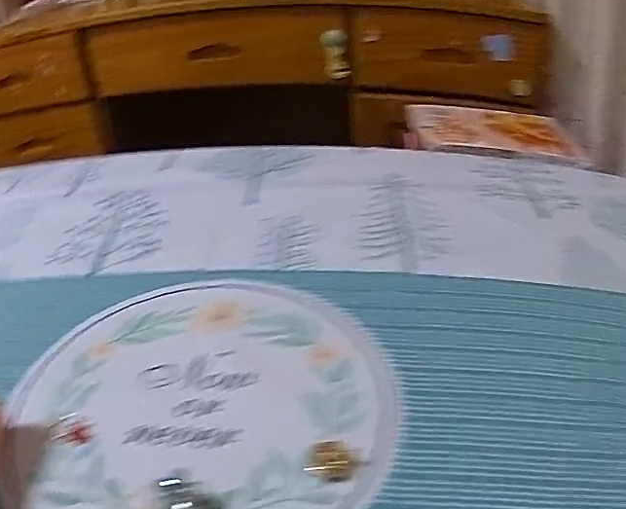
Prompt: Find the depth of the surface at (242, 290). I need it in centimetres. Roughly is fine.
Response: 36 cm

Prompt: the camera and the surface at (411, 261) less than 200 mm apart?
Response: no

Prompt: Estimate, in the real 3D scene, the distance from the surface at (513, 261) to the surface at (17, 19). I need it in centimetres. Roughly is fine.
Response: 130 cm

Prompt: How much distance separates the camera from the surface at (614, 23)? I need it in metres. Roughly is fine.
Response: 0.77 m

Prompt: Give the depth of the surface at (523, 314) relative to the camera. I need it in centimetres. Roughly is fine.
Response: 34 cm

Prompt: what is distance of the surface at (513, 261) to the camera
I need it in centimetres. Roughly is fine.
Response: 39 cm

